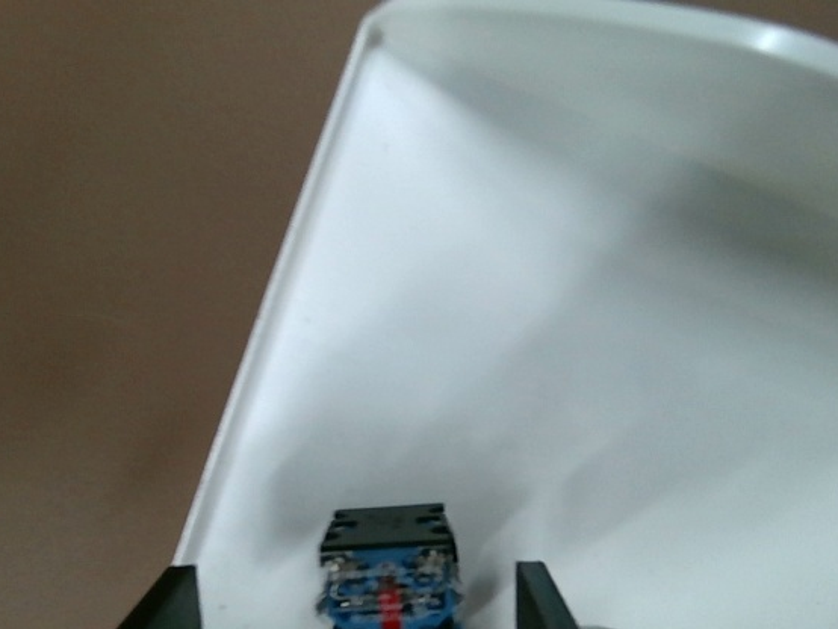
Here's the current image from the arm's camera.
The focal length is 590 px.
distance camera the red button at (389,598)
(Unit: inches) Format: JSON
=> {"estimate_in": 6.6}
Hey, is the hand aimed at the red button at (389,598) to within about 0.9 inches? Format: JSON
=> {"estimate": true}
